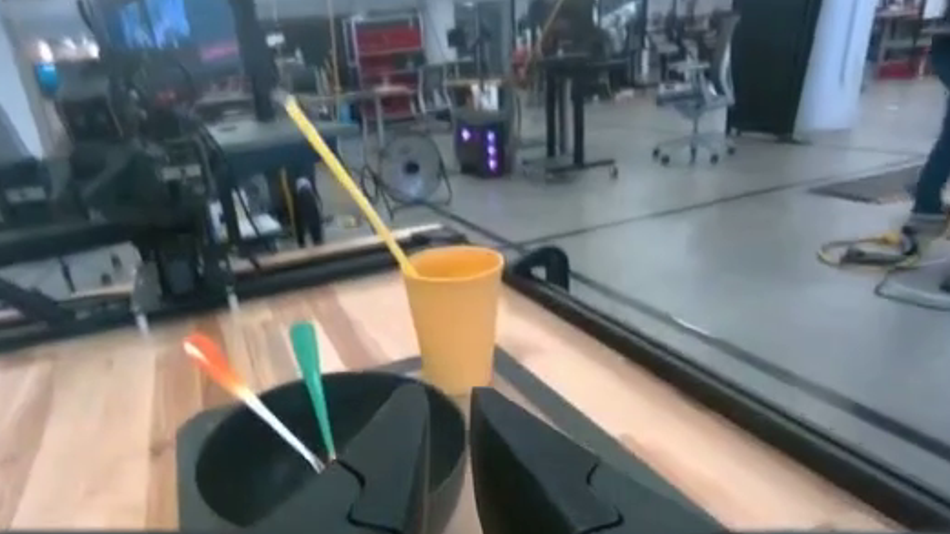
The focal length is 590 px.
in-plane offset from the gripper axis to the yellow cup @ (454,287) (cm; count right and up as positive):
3.4, -8.1
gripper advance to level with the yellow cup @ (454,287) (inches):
12.3
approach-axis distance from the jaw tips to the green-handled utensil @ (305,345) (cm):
25.7
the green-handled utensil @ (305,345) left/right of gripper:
left
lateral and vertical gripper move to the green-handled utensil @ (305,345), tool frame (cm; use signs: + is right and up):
-6.8, -10.2
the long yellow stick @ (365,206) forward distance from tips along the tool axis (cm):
33.1
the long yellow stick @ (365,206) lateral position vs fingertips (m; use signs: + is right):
-0.031
